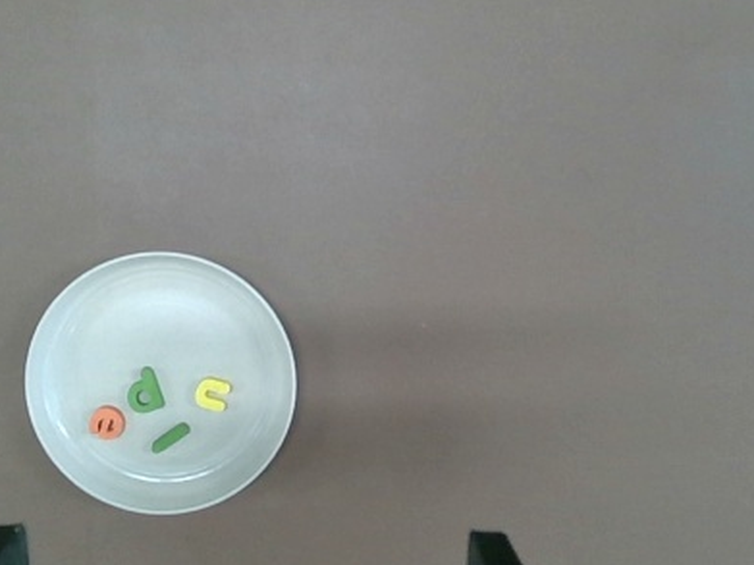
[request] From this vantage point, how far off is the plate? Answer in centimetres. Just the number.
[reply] 56.8
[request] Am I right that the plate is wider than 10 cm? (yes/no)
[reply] yes
